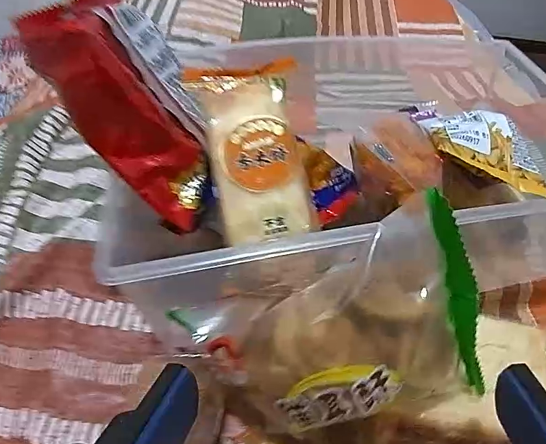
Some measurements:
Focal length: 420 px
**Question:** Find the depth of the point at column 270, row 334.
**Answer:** 127 millimeters.

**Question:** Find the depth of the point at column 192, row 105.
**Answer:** 172 millimeters.

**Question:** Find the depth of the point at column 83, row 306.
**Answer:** 210 millimeters.

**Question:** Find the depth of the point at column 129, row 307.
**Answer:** 213 millimeters.

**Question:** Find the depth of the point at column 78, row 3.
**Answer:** 141 millimeters.

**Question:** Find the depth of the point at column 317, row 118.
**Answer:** 289 millimeters.

